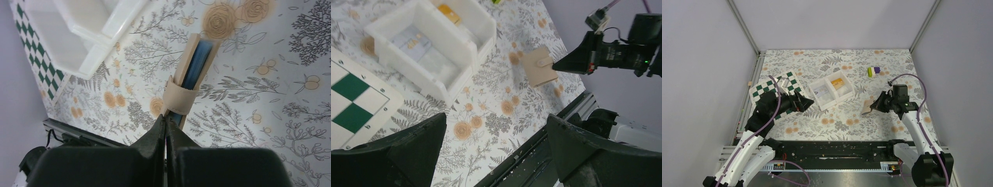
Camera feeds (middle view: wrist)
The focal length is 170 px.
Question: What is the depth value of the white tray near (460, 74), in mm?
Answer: ~374 mm.

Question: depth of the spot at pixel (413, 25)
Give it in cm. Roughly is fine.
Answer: ~36 cm.

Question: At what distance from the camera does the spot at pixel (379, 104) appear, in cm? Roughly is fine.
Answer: ~29 cm.

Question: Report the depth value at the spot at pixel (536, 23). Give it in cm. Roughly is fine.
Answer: ~69 cm.

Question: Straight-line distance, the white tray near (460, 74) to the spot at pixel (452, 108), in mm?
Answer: ~77 mm.

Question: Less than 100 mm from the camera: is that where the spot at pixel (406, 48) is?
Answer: No.

